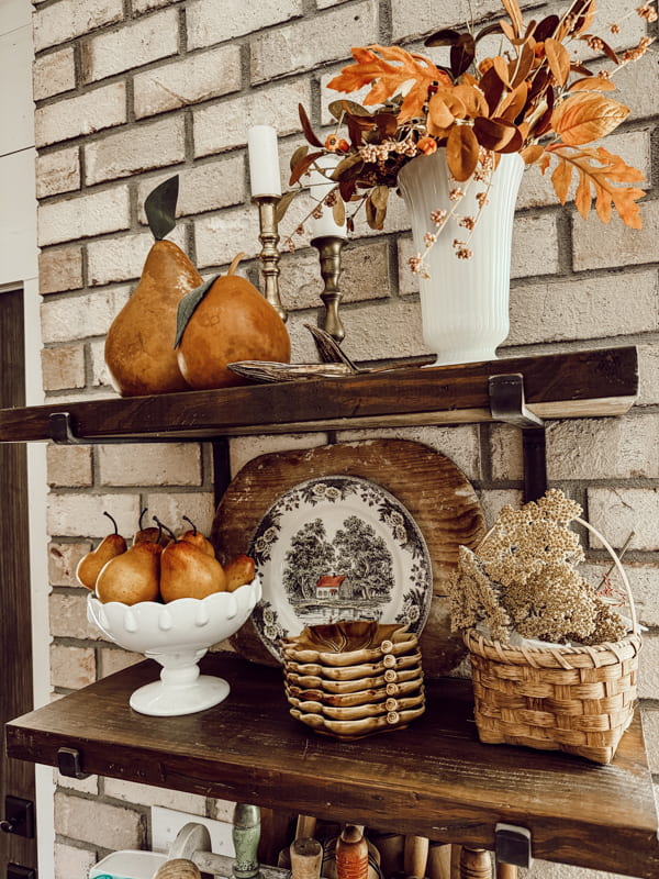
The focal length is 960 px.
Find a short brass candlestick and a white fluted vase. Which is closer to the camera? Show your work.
Short brass candlestick: pixel (270, 251), depth ≈ 144.1 cm
White fluted vase: pixel (450, 277), depth ≈ 118.9 cm
Depths: 118.9 < 144.1
Closer: white fluted vase
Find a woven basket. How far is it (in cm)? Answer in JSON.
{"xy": [557, 690], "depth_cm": 112.8}
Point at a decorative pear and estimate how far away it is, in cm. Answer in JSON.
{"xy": [152, 310], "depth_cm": 135.3}
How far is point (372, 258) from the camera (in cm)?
153.0
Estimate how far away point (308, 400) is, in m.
1.15
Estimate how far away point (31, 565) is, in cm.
196.5
